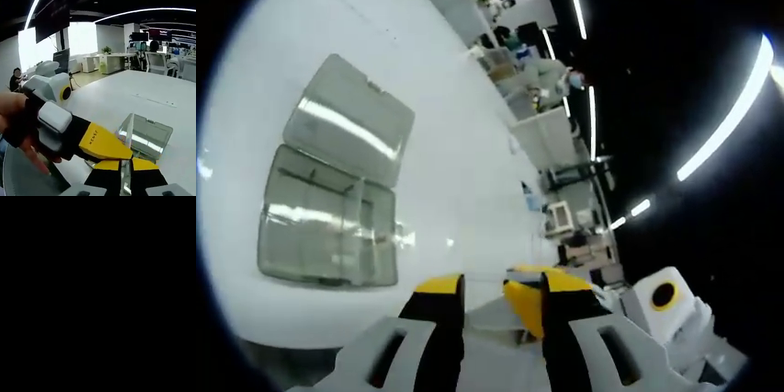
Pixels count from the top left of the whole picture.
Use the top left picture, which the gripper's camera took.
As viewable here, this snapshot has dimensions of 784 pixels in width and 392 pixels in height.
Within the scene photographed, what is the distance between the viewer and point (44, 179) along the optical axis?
0.780ft

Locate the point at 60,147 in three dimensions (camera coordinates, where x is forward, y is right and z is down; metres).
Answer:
(0.098, -0.040, 0.047)

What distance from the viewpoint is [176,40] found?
448.2 centimetres

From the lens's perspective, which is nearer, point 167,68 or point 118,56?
point 167,68

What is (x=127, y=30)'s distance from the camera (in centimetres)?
529.1

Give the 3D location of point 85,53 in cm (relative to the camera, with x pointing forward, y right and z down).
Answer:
(511.9, -70.3, -216.6)

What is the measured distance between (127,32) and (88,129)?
662.3cm

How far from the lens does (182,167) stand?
205 mm

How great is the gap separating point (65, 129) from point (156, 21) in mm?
6597

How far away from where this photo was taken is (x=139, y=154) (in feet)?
0.845

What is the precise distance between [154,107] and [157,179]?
52.8 centimetres

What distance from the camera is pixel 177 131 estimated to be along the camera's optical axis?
1.103 ft

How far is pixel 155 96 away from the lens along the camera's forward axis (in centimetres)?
63.1

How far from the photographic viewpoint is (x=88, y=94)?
802mm

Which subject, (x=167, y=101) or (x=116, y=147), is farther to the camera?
(x=167, y=101)

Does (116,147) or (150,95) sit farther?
(150,95)

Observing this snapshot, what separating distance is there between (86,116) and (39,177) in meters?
0.374
